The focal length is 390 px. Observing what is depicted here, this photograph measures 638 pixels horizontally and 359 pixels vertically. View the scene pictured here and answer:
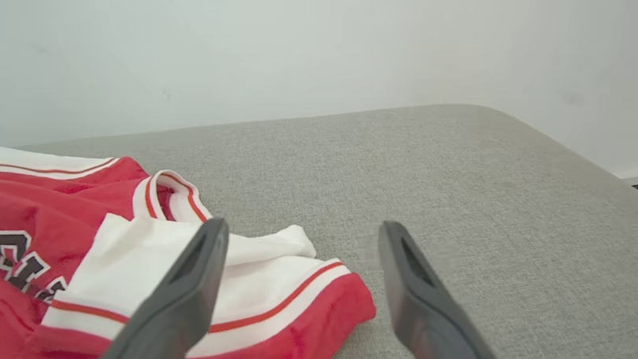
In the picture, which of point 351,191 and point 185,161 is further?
point 185,161

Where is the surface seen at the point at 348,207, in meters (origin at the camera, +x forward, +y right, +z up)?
(0.285, 0.021, -0.021)

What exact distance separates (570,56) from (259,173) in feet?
2.167

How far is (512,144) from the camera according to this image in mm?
391

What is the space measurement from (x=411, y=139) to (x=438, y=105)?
13.1cm

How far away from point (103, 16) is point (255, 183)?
15.95 inches

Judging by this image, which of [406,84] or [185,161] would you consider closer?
[185,161]

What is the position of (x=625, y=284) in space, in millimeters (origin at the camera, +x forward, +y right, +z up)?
(229, 179, -62)

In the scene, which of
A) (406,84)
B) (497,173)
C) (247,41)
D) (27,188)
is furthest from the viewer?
(406,84)

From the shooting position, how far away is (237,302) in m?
0.187

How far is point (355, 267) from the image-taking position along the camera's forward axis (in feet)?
0.769

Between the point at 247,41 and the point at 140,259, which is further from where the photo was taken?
the point at 247,41

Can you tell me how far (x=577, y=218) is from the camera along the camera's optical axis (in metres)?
0.283

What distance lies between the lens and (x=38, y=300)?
0.597ft

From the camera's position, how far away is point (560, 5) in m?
0.648

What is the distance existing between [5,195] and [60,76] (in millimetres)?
435

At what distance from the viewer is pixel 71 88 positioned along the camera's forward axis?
56.5cm

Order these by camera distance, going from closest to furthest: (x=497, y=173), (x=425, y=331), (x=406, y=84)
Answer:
1. (x=425, y=331)
2. (x=497, y=173)
3. (x=406, y=84)

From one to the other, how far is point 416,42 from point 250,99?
28.4cm

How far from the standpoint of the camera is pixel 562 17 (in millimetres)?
658

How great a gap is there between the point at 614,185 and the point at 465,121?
0.527ft

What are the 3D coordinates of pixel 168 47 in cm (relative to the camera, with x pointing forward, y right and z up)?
(56.3, -22.4, 19.5)

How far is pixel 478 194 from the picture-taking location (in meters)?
0.305
